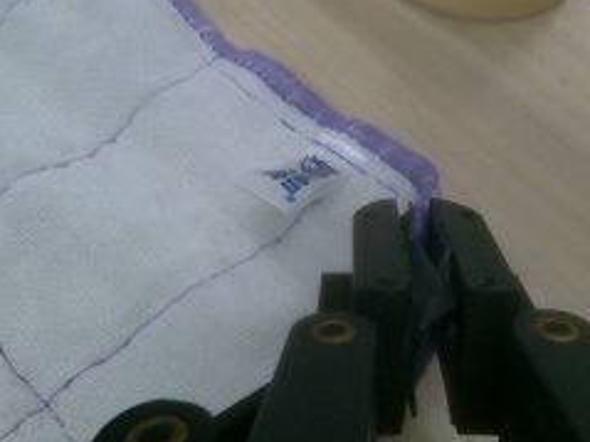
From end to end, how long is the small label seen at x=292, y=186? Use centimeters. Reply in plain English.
The span of the small label seen at x=292, y=186 along its longest direction is 1.7 cm.
